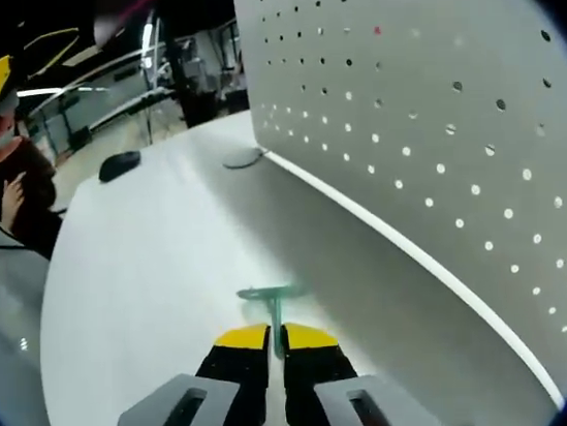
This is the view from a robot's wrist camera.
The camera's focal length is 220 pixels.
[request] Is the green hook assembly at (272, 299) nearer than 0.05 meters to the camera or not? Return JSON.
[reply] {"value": false}
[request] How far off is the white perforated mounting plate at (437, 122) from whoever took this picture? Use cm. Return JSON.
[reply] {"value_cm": 9.4}
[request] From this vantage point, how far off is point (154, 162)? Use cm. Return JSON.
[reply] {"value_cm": 33.6}
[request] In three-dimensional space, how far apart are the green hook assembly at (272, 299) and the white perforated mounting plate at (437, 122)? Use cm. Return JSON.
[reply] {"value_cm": 15.0}
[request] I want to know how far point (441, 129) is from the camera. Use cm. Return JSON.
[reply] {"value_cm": 9.4}
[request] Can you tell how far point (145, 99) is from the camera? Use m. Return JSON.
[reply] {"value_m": 0.495}
